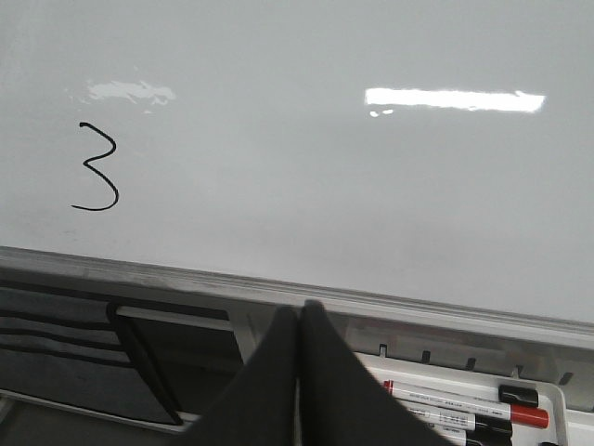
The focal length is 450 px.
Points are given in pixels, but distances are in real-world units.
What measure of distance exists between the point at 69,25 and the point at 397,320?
0.330 meters

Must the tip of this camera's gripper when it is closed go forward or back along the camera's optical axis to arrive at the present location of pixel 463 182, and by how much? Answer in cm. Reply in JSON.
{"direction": "forward", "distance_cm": 18.6}

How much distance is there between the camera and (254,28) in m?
0.315

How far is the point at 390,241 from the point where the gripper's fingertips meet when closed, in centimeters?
21.5

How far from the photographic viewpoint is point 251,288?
0.355 m

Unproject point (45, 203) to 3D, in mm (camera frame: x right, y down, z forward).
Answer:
(-216, -8, 387)

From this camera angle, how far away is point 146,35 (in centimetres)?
33.6

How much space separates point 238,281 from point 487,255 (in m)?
0.184

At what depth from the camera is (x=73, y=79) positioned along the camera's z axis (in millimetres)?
357

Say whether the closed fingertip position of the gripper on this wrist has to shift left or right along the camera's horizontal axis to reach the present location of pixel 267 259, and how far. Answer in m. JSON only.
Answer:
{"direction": "left", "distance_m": 0.026}

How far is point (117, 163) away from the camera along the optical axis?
0.363 metres

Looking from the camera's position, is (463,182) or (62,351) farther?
(62,351)

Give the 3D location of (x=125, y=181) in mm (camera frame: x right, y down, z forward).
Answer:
(-140, -25, 364)

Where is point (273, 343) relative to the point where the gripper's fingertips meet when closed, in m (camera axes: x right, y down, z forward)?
(-0.006, -0.006, -0.026)

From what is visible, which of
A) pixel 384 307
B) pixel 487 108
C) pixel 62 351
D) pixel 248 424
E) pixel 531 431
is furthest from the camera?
pixel 62 351

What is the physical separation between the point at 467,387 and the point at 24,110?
18.15 inches

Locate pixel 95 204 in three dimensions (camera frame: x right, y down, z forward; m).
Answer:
(-0.169, -0.007, 0.376)

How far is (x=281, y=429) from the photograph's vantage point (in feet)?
0.211

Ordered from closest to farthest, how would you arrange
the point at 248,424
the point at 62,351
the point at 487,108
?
the point at 248,424 < the point at 487,108 < the point at 62,351

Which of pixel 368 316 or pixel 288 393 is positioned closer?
pixel 288 393

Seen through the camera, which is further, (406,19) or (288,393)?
(406,19)

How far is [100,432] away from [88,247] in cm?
94.3

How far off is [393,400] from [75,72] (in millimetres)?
368

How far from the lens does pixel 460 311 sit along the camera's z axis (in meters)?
0.322

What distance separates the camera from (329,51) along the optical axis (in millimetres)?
306

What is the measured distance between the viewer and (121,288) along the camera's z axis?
0.400 metres

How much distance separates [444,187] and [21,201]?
1.135 feet
